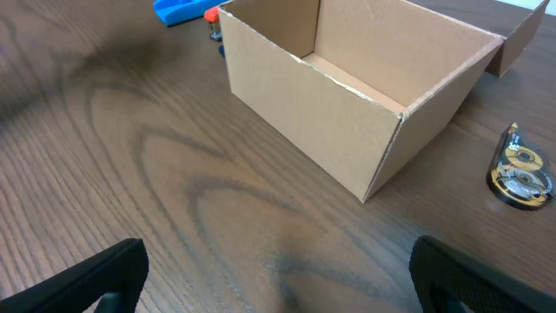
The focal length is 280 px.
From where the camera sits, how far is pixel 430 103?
0.18 metres

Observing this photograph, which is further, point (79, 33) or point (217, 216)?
point (79, 33)

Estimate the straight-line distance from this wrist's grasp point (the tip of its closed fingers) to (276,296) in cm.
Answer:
11.6

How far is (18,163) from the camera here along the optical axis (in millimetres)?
267

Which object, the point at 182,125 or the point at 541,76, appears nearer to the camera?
the point at 182,125

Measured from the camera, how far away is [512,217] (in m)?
0.23

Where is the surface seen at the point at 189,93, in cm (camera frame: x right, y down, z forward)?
(-9.9, -7.2, 32.7)

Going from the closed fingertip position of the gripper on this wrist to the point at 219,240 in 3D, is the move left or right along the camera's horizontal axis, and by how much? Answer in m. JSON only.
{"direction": "left", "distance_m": 0.043}

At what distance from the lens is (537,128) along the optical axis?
288 mm

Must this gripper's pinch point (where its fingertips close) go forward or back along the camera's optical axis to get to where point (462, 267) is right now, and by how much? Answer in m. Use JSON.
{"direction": "back", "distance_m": 0.024}

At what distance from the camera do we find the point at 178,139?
0.28 metres

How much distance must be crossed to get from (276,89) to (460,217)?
18.4cm

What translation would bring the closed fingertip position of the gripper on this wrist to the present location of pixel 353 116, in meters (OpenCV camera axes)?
(0.052, -0.061, 0.093)

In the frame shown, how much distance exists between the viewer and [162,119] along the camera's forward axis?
0.30 metres

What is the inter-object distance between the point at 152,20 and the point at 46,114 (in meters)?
0.22

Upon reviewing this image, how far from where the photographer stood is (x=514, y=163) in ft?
0.80

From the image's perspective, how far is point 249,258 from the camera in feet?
0.69

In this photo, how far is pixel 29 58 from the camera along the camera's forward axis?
1.231 feet

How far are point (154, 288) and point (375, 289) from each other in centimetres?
15.5

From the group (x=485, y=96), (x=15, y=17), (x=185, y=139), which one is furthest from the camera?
(x=15, y=17)

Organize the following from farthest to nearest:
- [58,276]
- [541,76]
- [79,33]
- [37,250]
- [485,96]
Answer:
[79,33]
[541,76]
[485,96]
[37,250]
[58,276]

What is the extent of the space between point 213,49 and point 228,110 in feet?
0.41

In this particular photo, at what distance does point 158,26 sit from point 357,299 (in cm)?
44.3

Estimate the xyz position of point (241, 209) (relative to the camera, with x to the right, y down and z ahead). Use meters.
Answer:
(-0.028, 0.045, 0.233)

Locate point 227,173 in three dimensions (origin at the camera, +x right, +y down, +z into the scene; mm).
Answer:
(-44, 16, 257)

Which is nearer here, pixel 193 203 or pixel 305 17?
pixel 193 203

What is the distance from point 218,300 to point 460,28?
0.898 ft
